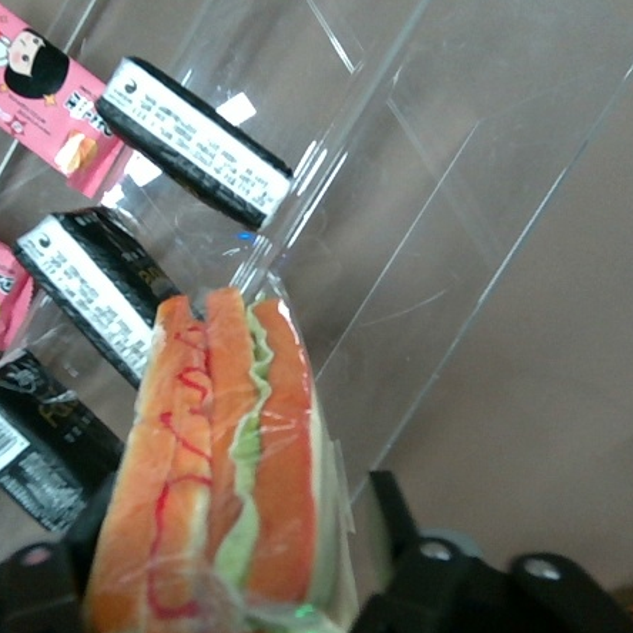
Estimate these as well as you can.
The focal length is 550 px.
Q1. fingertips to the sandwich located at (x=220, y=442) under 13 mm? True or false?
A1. False

